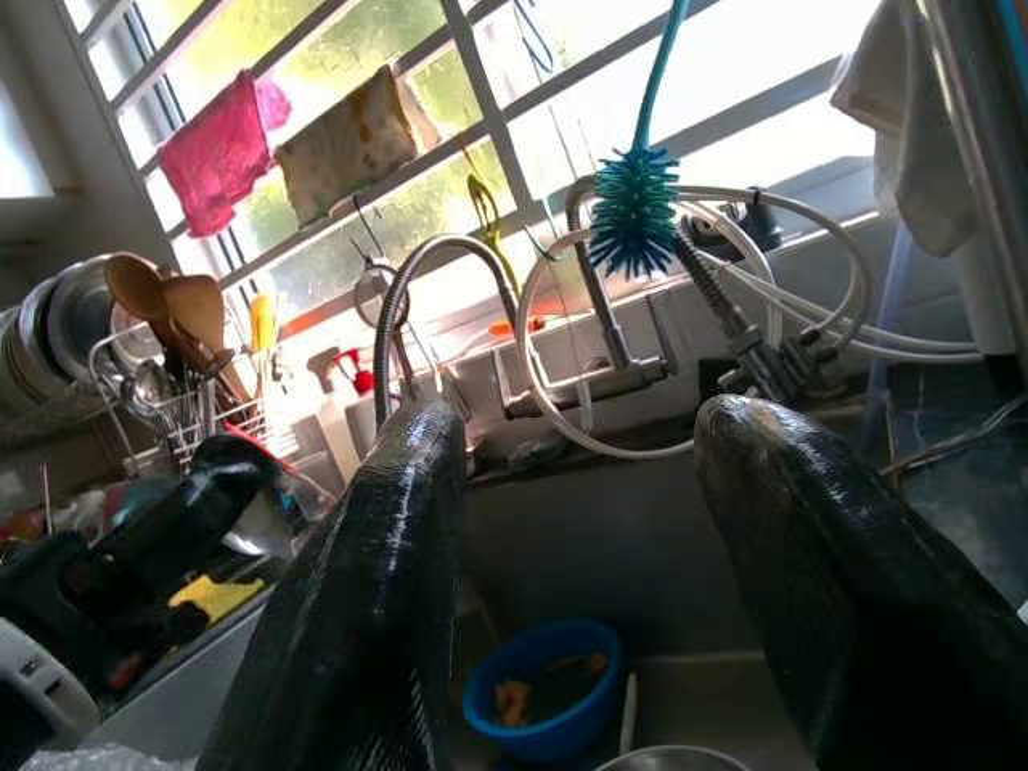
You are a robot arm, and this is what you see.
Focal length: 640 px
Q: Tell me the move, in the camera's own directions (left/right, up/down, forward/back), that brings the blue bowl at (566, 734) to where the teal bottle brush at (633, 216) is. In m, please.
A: right by 0.035, up by 0.422 and back by 0.130
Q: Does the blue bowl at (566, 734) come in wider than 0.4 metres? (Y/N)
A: N
